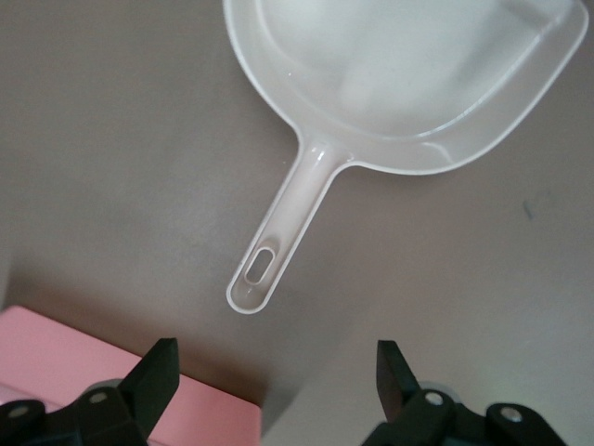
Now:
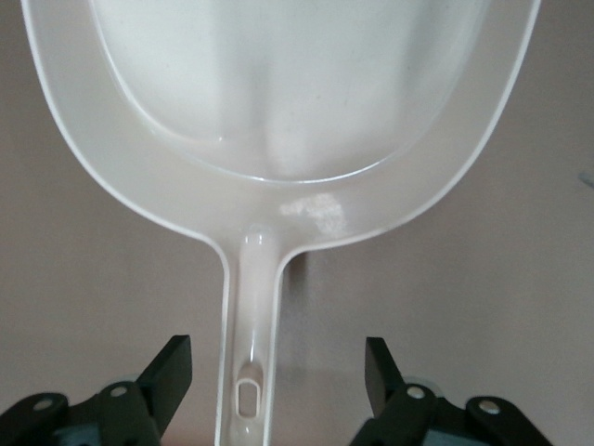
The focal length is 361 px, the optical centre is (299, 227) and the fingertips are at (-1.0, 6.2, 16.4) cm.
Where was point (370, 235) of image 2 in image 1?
[399, 172]
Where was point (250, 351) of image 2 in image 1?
[276, 230]
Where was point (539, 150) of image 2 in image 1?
[510, 174]
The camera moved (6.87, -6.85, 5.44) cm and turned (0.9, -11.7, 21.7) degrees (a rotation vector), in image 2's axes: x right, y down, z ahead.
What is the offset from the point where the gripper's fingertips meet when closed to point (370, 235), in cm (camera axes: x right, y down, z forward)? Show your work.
Same point in image 1: (399, 172)
Lens distortion: small
Without the rotation = (399, 172) rotated by (-0.9, 11.7, -21.7) degrees = (453, 124)
Disparity in y = 124 − 235 = -111 px
Pixels from centre = 124 − 227 = -103 px
Depth = (focal length × move down − pixels from centre × move ahead) / disparity = (361 × (-6.85) − (-103) × 5.44) / (-111) = (-2472.85 − (-560.32)) / (-111) = -1912.53 / (-111) = 17.2 cm
Right of the camera = (x − centre x) × depth / focal length = (370 − 299) × 17.2 / 361 = 3.4 cm
Down from the camera = (y − centre y) × depth / focal length = (235 − 227) × 17.2 / 361 = 0.4 cm
From the fingertips = (right, down, depth) − fingertips = (3.4, 0.4, 17.2) − (-1.0, 6.2, 16.4) = (4.4, -5.8, 0.8) cm
Between the fingers? no
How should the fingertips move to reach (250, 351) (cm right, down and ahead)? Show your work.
Same point in image 1: (276, 230)
Lens distortion: small
Without the rotation = (276, 230) rotated by (-0.9, 11.7, -21.7) degrees = (352, 230)
Disparity in y = 230 − 351 = -121 px
Pixels from centre = 230 − 227 = 3 px
Depth = (focal length × move down − pixels from centre × move ahead) / disparity = (361 × (-6.85) − 3 × 5.44) / (-121) = (-2472.85 − 16.32) / (-121) = -2489.17 / (-121) = 20.6 cm
Right of the camera = (x − centre x) × depth / focal length = (250 − 299) × 20.6 / 361 = -2.8 cm
Down from the camera = (y − centre y) × depth / focal length = (351 − 227) × 20.6 / 361 = 7.1 cm
From the fingertips = (right, down, depth) − fingertips = (-2.8, 7.1, 20.6) − (-1.0, 6.2, 16.4) = (-1.8, 0.9, 4.2) cm
Between the fingers? no
